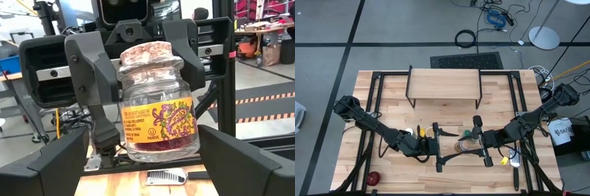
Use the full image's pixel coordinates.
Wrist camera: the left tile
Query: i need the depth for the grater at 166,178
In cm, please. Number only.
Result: 52.5
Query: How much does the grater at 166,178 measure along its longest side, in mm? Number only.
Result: 118
